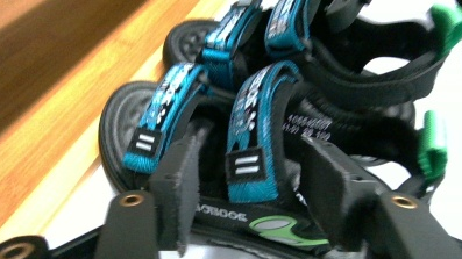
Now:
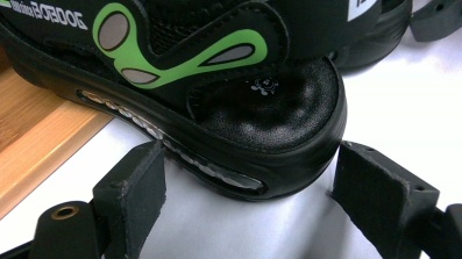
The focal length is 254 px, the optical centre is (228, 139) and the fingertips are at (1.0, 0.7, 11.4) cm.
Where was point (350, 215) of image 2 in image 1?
[272, 205]
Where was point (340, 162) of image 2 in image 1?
[259, 168]
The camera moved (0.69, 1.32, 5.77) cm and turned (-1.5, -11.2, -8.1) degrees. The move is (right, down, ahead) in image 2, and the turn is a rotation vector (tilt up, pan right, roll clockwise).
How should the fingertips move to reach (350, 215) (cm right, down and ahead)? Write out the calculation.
Match in image 1: (272, 205)
Lens distortion: small
Corrected for the turn = (272, 205) rotated by (1.5, 11.2, 8.1) degrees = (315, 211)
Shift in x = 315 - 350 = -35 px
Pixels from centre = 315 - 228 = 87 px
Depth = (focal length · move right - pixels from centre · move ahead) / shift = (254 · 0.69 - 87 · 5.77) / (-35) = (175.26 - 501.99) / (-35) = -326.73 / (-35) = 9.3 cm
Right of the camera = (x - centre x) · depth / focal length = (350 - 228) · 9.3 / 254 = 4.5 cm
Down from the camera = (y - centre y) · depth / focal length = (215 - 139) · 9.3 / 254 = 2.8 cm
From the fingertips = (right, down, depth) - fingertips = (4.5, 2.8, 9.3) - (1.0, 0.7, 11.4) = (3.5, 2.1, -2.1) cm
Is that point where the fingertips would close? maybe
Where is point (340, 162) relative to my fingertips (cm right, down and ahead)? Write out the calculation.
Match in image 1: (259, 168)
Lens distortion: small
Corrected for the turn = (259, 168) rotated by (1.5, 11.2, 8.1) degrees = (307, 170)
Shift in x = 307 - 340 = -33 px
Pixels from centre = 307 - 228 = 79 px
Depth = (focal length · move right - pixels from centre · move ahead) / shift = (254 · 0.69 - 79 · 5.77) / (-33) = (175.26 - 455.83) / (-33) = -280.57 / (-33) = 8.5 cm
Right of the camera = (x - centre x) · depth / focal length = (340 - 228) · 8.5 / 254 = 3.7 cm
Down from the camera = (y - centre y) · depth / focal length = (162 - 139) · 8.5 / 254 = 0.8 cm
From the fingertips = (right, down, depth) - fingertips = (3.7, 0.8, 8.5) - (1.0, 0.7, 11.4) = (2.7, 0.1, -2.9) cm
Is that point where the fingertips would close? maybe
